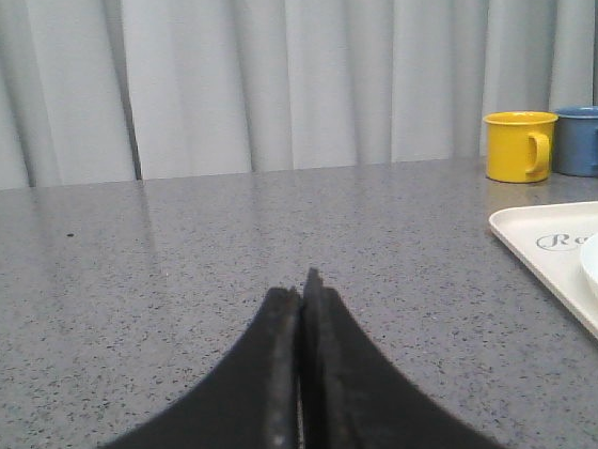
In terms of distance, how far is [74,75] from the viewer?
0.665 metres

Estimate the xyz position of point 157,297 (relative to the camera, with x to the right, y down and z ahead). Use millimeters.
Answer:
(-102, 52, 381)

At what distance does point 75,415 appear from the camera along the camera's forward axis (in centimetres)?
26.7

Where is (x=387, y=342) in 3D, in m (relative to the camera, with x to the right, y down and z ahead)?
(0.050, 0.067, 0.301)

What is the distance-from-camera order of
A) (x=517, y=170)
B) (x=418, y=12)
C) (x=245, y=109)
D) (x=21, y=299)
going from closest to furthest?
1. (x=21, y=299)
2. (x=517, y=170)
3. (x=418, y=12)
4. (x=245, y=109)

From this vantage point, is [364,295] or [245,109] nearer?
[364,295]

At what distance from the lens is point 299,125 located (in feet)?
2.281

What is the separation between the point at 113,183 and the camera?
718mm

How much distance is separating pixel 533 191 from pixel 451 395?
35.2 centimetres

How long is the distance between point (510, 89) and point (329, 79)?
0.236m

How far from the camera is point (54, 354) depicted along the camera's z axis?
0.321 m

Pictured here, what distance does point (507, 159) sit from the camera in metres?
0.571

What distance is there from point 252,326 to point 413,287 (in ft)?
0.913

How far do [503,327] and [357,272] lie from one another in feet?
0.381

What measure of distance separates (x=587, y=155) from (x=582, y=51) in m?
0.180

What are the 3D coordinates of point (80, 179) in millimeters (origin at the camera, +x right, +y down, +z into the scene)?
(-296, -62, 716)

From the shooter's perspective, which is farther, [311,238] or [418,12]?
[418,12]

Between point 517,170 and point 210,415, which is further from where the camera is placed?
point 517,170

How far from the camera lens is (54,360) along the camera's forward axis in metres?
0.315

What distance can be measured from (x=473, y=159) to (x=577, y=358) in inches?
17.99

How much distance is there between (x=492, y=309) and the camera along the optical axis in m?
0.327

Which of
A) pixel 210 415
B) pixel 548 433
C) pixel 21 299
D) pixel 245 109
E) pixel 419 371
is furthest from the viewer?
pixel 245 109

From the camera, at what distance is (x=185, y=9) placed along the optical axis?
63.9 cm
